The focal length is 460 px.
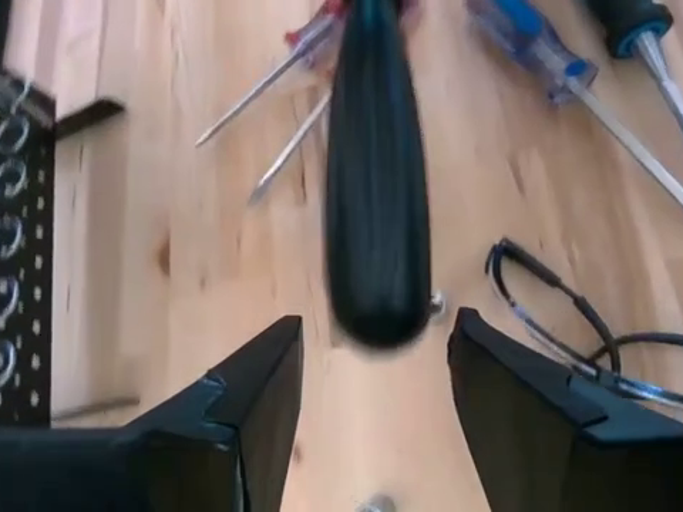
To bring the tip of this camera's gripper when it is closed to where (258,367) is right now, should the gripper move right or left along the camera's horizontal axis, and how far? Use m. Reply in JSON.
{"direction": "left", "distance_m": 0.023}

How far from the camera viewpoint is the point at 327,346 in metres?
0.287

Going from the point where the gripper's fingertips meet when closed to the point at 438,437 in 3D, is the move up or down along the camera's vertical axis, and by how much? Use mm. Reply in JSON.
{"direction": "down", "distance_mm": 79}

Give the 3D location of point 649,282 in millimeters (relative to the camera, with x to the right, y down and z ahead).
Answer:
(161, 14, 240)

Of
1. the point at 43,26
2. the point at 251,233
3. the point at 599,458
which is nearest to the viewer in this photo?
the point at 599,458

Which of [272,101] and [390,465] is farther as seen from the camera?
[272,101]

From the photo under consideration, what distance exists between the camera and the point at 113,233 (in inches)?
14.70

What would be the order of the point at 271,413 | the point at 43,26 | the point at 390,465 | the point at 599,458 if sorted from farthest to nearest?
the point at 43,26 > the point at 390,465 > the point at 271,413 > the point at 599,458

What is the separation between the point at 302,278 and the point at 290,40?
17.7cm

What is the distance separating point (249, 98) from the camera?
1.196ft

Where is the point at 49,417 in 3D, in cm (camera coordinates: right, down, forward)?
(-21.2, 11.7, 32.8)

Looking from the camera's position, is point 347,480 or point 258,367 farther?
point 347,480

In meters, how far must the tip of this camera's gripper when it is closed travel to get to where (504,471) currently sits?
0.040

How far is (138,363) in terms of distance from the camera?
0.330m

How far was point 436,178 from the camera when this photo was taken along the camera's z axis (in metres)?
0.296

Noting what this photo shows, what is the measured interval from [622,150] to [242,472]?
28.2 centimetres

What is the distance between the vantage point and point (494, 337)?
9.4cm

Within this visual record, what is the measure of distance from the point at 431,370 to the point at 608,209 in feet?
0.436

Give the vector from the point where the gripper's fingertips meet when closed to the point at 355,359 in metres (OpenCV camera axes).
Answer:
(0.000, 0.042, 0.170)

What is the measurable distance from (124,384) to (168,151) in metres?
0.187

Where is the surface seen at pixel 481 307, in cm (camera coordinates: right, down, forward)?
(8.0, 3.0, 26.4)

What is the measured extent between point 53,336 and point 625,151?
423mm

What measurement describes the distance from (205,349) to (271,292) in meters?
0.061

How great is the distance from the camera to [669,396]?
220 millimetres

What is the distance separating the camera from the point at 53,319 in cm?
36.8

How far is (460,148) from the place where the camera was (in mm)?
296
